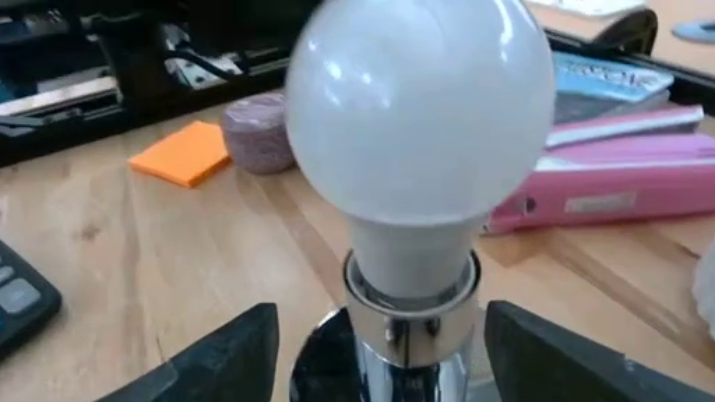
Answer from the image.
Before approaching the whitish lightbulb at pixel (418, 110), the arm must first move 0.0 centimeters to the right and 5.1 centimeters up.
